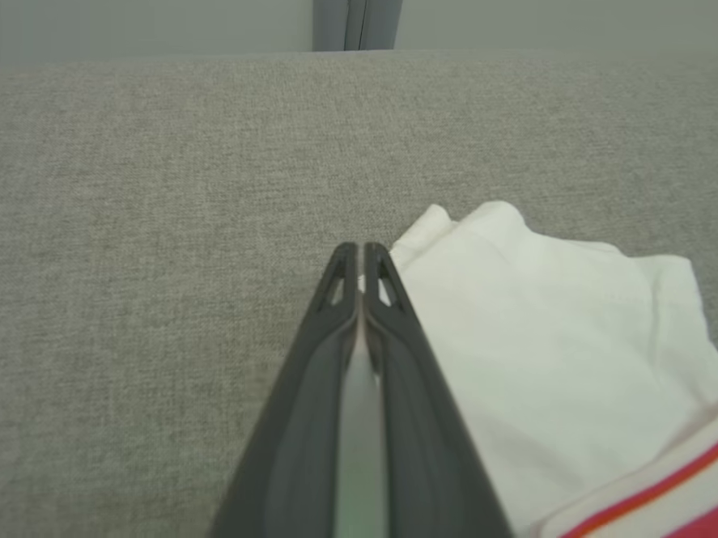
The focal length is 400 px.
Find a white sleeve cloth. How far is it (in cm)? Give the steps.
Location: (588, 373)
Opposite edges: (520, 214), (635, 470)
Span in the image = √((635 - 520)² + (470 - 214)²) = 281 px
Actual span ≈ 8.3 cm
Depth = focal length · actual span / span in the image = 400 · 8.3 / 281 = 11.8 cm
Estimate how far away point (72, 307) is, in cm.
11.7
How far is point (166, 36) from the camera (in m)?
0.46
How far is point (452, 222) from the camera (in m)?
0.14
